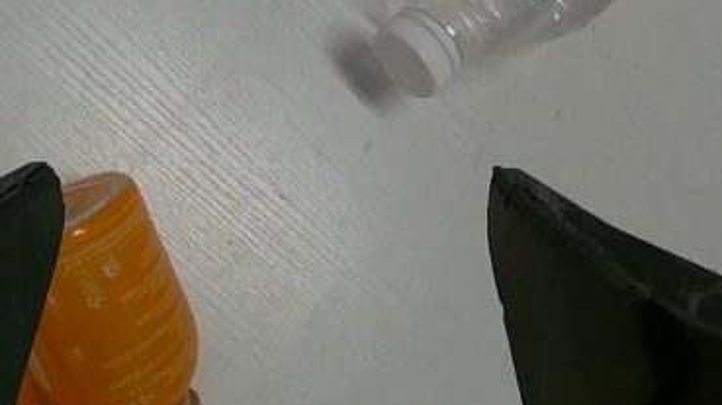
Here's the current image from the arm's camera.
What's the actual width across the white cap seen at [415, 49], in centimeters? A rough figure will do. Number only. 4
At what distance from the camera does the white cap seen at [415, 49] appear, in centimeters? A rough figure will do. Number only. 34
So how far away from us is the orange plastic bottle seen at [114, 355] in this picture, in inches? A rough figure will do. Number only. 11
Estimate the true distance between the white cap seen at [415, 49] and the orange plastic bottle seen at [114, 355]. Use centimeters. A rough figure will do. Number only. 18
